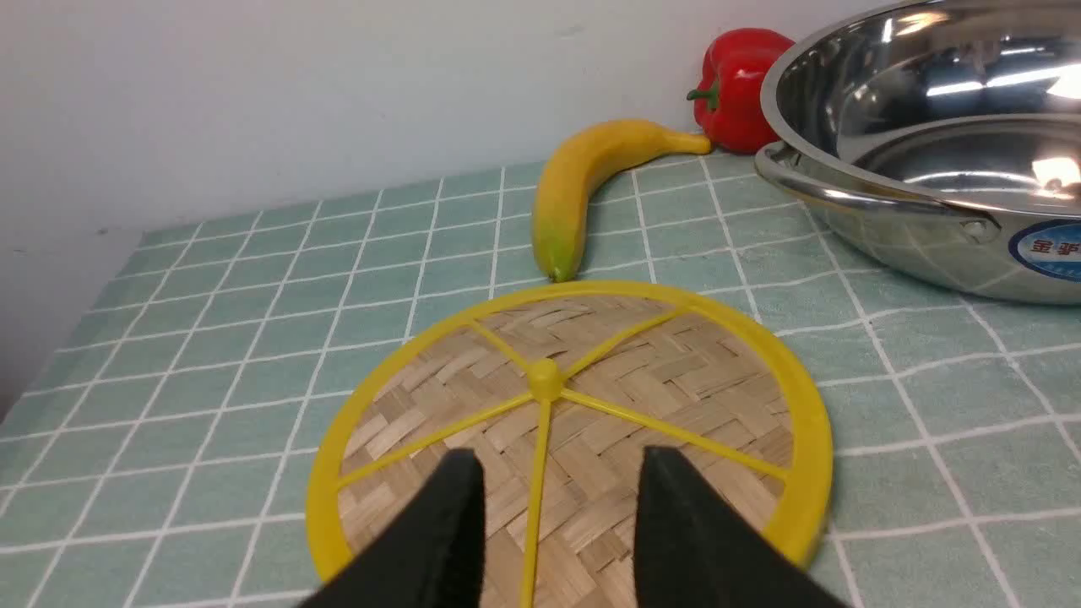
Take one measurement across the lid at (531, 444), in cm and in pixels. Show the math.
Actual size ~ 21.7 cm
Edges: (321, 444), (833, 444)
Apparent size = 833 - 321 = 512 px
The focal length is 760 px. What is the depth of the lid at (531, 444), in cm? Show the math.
Depth = focal length * actual size / apparent size = 760 * 21.7 / 512 = 32.2 cm
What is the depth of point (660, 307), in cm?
37.2
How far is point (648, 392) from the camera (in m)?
0.311
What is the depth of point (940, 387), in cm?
32.5
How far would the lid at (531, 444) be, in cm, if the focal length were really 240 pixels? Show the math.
Depth = focal length * actual size / apparent size = 240 * 21.7 / 512 = 10.2 cm
